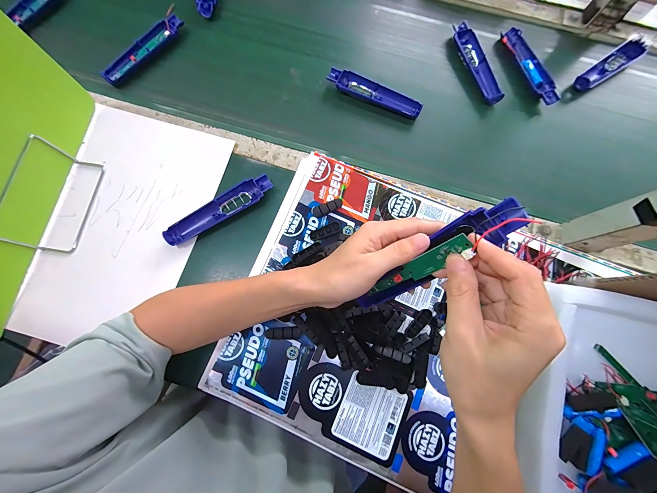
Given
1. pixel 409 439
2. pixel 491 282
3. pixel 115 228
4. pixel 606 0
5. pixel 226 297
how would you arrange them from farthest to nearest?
pixel 606 0
pixel 115 228
pixel 409 439
pixel 226 297
pixel 491 282

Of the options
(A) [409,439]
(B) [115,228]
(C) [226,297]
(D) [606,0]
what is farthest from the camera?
(D) [606,0]

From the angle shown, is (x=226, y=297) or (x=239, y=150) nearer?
(x=226, y=297)

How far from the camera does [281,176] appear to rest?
0.445 metres

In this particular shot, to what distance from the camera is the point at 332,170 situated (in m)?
0.435

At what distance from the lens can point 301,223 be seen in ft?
1.393

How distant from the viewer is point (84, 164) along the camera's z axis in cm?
43.8

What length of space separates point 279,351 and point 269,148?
1.059 ft

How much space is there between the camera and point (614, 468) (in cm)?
30.6

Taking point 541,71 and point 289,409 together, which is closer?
point 289,409

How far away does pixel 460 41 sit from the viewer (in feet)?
1.693

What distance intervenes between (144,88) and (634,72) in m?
0.911

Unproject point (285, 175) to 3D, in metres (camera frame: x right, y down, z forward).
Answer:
(-0.070, -0.115, 0.446)

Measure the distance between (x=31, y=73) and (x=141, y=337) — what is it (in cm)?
36.3

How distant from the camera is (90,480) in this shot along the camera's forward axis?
22.6 cm

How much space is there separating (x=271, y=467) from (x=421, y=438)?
0.637 ft

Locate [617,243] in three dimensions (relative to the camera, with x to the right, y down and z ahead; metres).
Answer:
(0.389, -0.005, 0.372)

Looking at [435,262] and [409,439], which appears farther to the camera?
[409,439]

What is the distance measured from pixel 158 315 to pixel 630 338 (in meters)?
0.562

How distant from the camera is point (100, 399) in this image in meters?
0.242

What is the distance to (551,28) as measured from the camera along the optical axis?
0.541 metres

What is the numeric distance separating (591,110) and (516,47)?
0.595 feet

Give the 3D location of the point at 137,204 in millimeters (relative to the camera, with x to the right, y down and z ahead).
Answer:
(-300, -65, 434)
